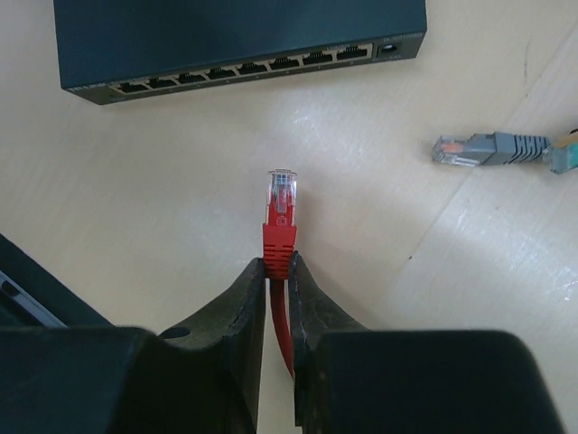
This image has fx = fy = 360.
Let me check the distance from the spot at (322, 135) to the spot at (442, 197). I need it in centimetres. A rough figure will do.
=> 6 cm
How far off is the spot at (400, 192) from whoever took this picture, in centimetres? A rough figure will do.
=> 16 cm
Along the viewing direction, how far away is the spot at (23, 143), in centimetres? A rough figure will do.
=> 19 cm
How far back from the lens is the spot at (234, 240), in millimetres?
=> 173 mm
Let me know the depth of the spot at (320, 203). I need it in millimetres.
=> 166 mm
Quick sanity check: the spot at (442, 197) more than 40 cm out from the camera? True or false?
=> false
